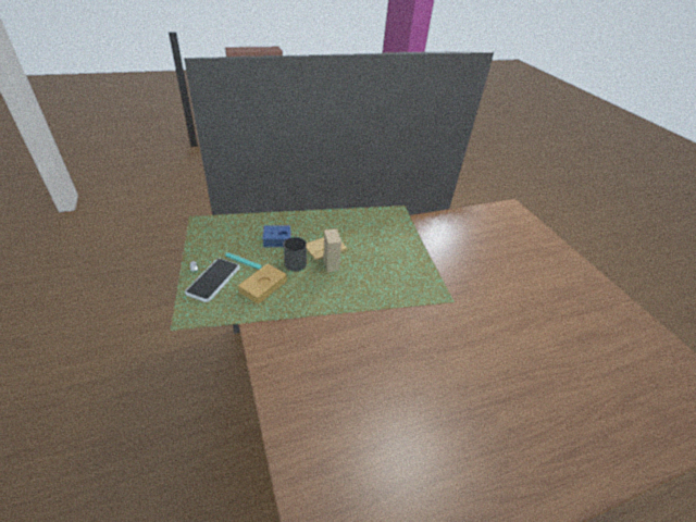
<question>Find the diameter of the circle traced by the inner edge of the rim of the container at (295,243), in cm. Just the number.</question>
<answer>6</answer>
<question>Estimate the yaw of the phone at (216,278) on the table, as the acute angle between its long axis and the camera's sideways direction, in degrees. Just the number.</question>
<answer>69</answer>
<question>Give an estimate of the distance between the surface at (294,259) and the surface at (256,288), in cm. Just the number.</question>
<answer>13</answer>
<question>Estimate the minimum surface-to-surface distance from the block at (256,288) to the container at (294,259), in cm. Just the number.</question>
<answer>4</answer>
